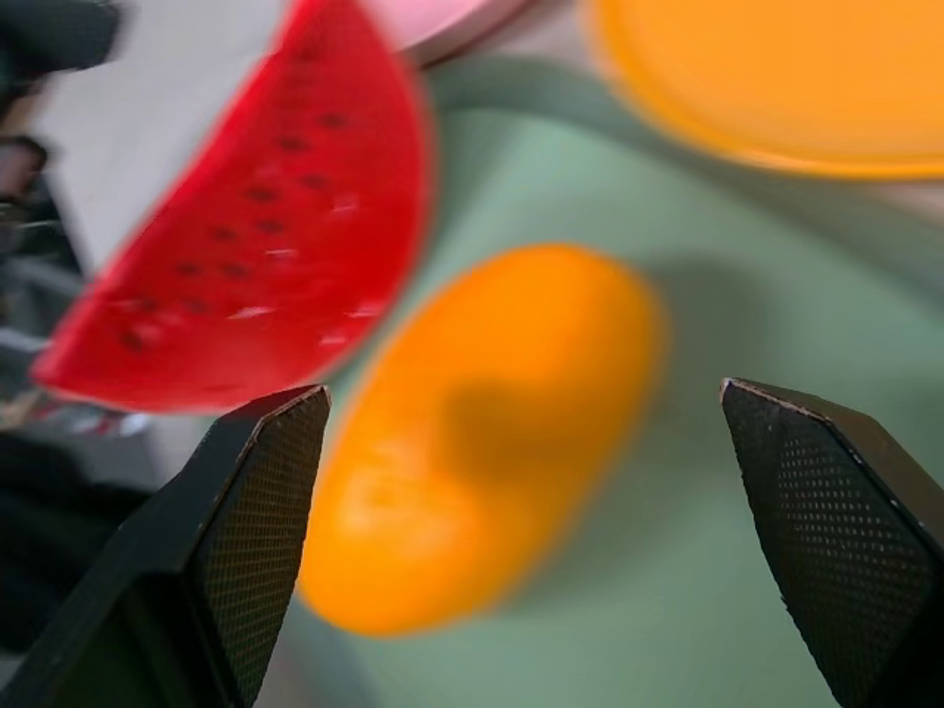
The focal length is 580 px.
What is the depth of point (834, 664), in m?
0.070
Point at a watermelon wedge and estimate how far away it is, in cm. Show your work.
Location: (263, 269)
Endpoints: (182, 181), (374, 322)
Size in pixels = √((374 - 182)² + (322 - 181)²) = 238 px
Actual size ≈ 7.4 cm
Depth = focal length · actual size / size in pixels = 580 · 7.4 / 238 = 18.0 cm
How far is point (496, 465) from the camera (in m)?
0.117
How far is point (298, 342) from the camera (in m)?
0.196
